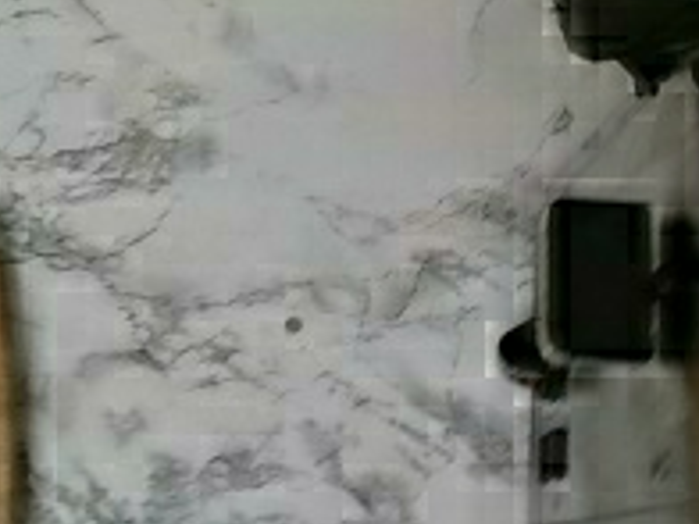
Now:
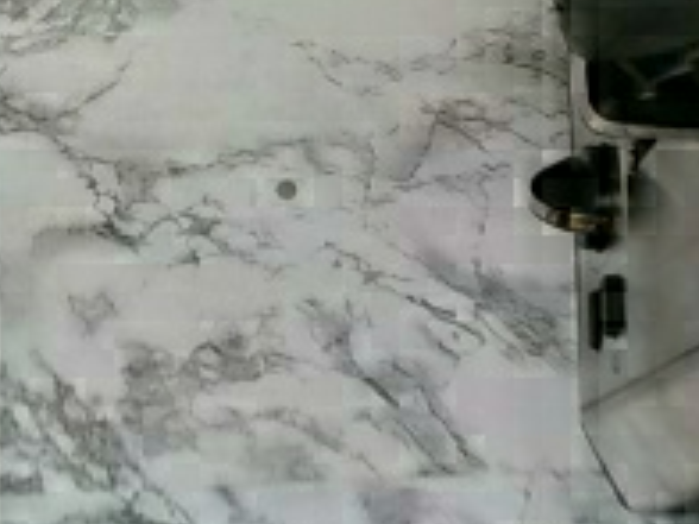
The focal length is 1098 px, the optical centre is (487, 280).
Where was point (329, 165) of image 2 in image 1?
[330, 305]
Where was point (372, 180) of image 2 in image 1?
[365, 318]
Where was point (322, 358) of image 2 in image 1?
[315, 471]
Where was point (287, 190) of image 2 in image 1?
[293, 325]
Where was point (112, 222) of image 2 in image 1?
[146, 349]
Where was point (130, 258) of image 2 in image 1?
[159, 380]
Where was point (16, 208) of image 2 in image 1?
[66, 335]
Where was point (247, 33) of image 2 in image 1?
[266, 189]
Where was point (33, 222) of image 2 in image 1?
[81, 348]
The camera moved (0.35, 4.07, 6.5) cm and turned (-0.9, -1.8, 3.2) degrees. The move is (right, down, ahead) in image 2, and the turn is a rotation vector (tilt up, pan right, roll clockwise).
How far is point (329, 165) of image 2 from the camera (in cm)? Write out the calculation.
In image 1: (330, 305)
Lens distortion: small
Corrected for the turn = (330, 305) rotated by (0.9, 1.8, -3.2) degrees = (366, 295)
Disparity in y = 295 − 165 = 130 px
Pixels from centre = 295 − 280 = 15 px
Depth = (focal length × move down − pixels from centre × move ahead) ÷ disparity = (1098 × 4.07 − 15 × 6.5) ÷ 130 = (4468.86 − 97.5) ÷ 130 = 4371.36 ÷ 130 = 33.6 cm
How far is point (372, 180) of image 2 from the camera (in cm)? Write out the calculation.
In image 1: (365, 318)
Lens distortion: small
Corrected for the turn = (365, 318) rotated by (0.9, 1.8, -3.2) degrees = (402, 306)
Disparity in y = 306 − 180 = 126 px
Pixels from centre = 306 − 280 = 26 px
Depth = (focal length × move down − pixels from centre × move ahead) ÷ disparity = (1098 × 4.07 − 26 × 6.5) ÷ 126 = (4468.86 − 169) ÷ 126 = 4299.86 ÷ 126 = 34.1 cm
